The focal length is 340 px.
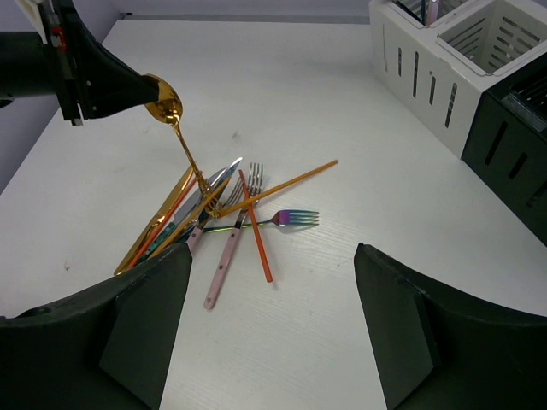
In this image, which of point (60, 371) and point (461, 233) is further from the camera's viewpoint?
point (461, 233)

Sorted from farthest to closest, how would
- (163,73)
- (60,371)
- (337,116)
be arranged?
(163,73), (337,116), (60,371)

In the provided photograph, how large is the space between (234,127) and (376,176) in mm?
250

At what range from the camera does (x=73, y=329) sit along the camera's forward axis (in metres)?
0.065

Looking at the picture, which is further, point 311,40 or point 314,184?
point 311,40

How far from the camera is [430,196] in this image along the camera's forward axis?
1.374 feet

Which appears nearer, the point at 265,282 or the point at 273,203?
the point at 265,282

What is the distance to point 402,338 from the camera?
0.093 meters

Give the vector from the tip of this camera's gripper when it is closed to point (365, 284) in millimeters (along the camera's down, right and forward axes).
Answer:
(10, 36, -20)

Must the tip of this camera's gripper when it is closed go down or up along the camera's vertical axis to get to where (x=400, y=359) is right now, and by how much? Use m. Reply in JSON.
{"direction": "down", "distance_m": 0.023}

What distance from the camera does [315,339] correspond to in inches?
15.47

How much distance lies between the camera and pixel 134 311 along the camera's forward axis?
9.2 cm

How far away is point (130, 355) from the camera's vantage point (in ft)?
0.293

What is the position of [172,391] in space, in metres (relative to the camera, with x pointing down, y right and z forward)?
(0.237, -0.124, 0.420)

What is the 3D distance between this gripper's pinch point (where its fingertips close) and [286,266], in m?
0.298

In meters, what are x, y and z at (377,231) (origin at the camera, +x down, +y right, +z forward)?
(0.035, 0.134, 0.422)

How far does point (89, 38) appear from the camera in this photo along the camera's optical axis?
0.303 metres

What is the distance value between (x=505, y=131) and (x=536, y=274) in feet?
0.517

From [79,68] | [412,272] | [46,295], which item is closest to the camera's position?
[412,272]

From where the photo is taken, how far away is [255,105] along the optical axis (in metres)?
0.572

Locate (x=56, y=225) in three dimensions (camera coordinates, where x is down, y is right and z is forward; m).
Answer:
(0.040, -0.387, 0.604)

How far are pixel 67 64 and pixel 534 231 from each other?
0.497 meters

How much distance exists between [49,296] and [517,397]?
642 mm

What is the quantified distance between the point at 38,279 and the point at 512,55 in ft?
2.465

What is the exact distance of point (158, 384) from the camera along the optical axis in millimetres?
110

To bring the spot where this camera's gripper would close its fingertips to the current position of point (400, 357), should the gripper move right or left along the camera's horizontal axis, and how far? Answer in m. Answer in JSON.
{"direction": "right", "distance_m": 0.036}

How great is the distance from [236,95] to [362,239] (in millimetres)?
342
